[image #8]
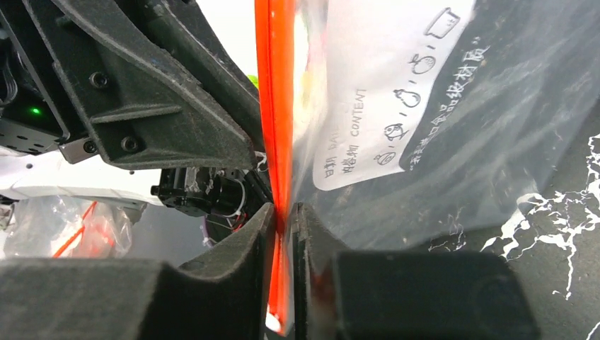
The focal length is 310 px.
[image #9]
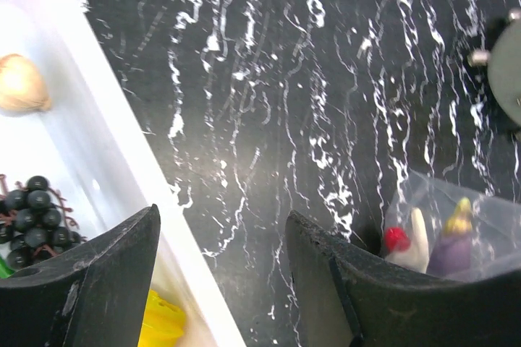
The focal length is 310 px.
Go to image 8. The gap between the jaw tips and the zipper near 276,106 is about 59 mm.
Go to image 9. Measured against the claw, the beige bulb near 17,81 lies left.
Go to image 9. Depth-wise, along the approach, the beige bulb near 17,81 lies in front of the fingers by 151 mm.
